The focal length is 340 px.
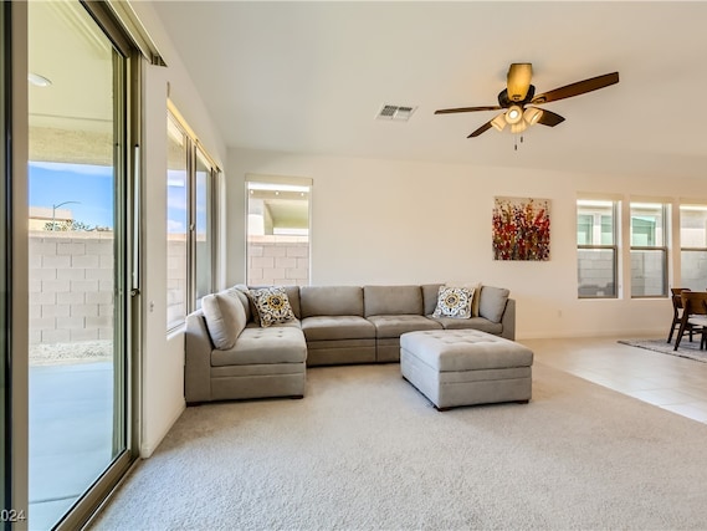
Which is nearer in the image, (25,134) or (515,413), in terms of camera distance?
(25,134)

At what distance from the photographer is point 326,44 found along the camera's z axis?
2.27m

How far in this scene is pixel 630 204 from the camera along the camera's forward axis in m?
5.57

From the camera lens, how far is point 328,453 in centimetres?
197

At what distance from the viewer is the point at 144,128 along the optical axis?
74.9 inches

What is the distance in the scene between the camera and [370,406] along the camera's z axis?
105 inches

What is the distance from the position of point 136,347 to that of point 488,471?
200 centimetres

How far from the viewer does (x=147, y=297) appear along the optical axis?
193 centimetres

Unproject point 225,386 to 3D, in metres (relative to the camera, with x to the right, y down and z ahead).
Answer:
(-1.00, 0.94, 2.68)

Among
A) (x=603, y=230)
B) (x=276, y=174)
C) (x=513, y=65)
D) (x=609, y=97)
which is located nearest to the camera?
(x=513, y=65)

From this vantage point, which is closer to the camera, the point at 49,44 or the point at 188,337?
the point at 49,44

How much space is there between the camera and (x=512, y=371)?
2.66 metres

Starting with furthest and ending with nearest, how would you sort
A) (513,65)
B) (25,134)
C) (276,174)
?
(276,174) → (513,65) → (25,134)

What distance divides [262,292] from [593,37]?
3.49 metres

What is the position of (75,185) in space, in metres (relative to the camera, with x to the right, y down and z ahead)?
(-1.23, -0.35, 1.52)

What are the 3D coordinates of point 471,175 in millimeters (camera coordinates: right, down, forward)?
(1746, -1322, 5077)

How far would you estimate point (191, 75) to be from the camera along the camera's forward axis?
104 inches

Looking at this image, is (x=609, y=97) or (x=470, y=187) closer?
(x=609, y=97)

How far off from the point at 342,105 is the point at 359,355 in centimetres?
254

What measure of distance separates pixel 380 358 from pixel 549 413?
1718 mm

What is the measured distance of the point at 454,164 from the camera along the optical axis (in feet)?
16.5

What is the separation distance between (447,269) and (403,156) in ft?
5.69

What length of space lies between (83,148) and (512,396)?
312 centimetres
